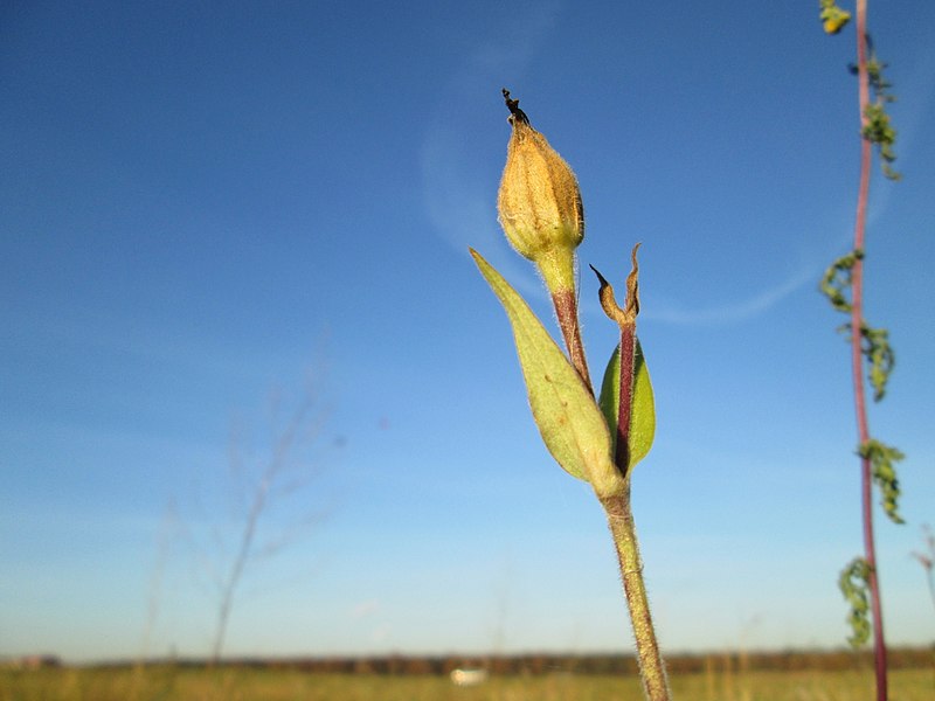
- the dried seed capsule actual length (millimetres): 23
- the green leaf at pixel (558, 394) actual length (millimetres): 30
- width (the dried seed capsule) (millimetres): 9
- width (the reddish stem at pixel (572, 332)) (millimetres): 2
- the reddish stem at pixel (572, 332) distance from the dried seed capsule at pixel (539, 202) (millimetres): 16
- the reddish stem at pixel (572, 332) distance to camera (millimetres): 115
